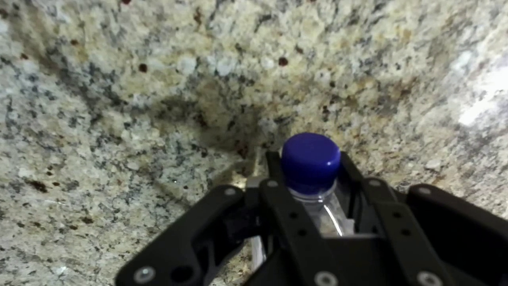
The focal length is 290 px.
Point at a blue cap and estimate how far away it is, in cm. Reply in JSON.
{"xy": [311, 152], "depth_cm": 14.5}
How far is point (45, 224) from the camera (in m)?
0.221
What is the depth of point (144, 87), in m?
0.162
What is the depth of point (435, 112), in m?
0.180
